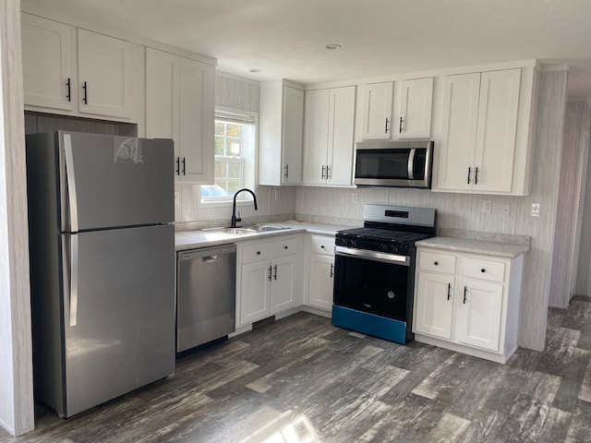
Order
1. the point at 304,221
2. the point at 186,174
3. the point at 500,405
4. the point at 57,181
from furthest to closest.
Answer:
the point at 304,221 → the point at 186,174 → the point at 500,405 → the point at 57,181

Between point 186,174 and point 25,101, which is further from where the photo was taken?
point 186,174

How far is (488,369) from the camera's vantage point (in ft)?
11.3

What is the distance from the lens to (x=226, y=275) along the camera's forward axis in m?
3.65

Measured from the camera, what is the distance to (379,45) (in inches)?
128

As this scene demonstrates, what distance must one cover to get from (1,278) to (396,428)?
2296 millimetres

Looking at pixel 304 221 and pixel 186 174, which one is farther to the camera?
pixel 304 221

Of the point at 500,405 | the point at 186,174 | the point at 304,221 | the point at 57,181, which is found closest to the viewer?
the point at 57,181

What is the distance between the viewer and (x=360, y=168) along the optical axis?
4.37 m

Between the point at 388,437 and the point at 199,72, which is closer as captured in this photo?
the point at 388,437

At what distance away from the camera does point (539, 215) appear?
12.4 feet

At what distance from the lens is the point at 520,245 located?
385 centimetres

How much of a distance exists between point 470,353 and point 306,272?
5.49 feet

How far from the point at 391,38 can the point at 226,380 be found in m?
2.57

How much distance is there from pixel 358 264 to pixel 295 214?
1.46 meters

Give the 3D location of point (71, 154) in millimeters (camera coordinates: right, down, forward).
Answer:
(-1180, -353, 2398)

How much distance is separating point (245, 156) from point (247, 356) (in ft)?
6.95

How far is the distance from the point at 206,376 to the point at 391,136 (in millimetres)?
2625

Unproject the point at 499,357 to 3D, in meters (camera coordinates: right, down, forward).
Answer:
(1.59, 1.07, 3.56)

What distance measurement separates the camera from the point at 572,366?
3537mm

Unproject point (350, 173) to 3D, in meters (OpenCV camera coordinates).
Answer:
(0.55, -0.49, 4.56)

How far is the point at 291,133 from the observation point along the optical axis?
4.70 metres

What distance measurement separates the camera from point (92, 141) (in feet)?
8.14
